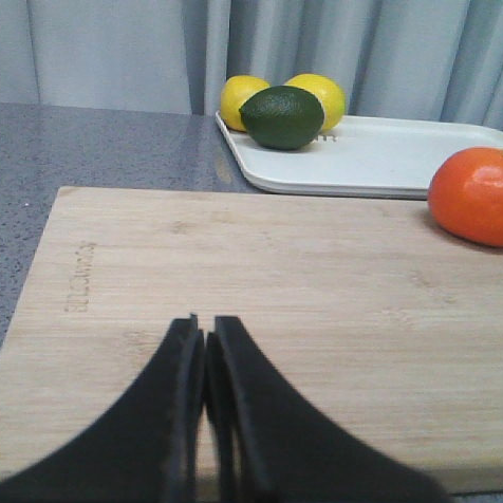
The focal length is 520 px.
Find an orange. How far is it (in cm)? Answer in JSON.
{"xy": [484, 196], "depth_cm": 31.9}
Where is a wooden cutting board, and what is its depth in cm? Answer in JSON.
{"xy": [392, 319], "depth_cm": 25.0}
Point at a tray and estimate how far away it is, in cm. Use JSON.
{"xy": [371, 157], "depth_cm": 54.6}
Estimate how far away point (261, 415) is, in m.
0.073
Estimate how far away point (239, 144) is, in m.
0.543
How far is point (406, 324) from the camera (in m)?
0.246
